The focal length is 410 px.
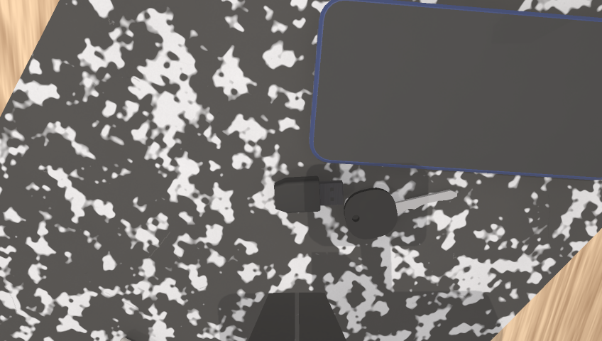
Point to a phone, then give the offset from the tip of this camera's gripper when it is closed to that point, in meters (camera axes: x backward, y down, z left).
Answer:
[458, 89], offset (-0.076, -0.076, -0.076)

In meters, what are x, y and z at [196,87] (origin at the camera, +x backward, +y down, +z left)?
(-0.198, -0.041, 0.051)

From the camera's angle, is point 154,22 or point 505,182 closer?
point 154,22

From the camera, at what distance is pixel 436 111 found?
0.196 meters

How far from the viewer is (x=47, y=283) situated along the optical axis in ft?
0.745

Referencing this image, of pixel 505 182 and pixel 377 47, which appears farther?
pixel 505 182

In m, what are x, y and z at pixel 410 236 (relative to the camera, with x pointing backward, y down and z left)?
(-0.224, 0.036, -0.060)

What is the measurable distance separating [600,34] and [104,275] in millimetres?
278

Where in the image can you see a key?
(382, 210)

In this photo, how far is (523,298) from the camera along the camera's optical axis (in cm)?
23.8

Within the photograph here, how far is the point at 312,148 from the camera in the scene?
0.658 ft

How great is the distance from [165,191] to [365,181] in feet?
0.344

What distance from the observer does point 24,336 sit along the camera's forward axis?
0.776 feet

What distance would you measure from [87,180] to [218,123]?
0.075 metres

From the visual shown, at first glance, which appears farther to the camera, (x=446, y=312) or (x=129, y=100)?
(x=446, y=312)

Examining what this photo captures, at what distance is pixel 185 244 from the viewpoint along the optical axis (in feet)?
0.729

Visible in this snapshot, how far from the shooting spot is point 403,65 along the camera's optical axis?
0.622ft

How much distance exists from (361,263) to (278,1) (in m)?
0.143

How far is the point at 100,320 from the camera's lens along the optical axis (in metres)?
0.235

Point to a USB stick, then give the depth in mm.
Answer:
(307, 194), 205 mm
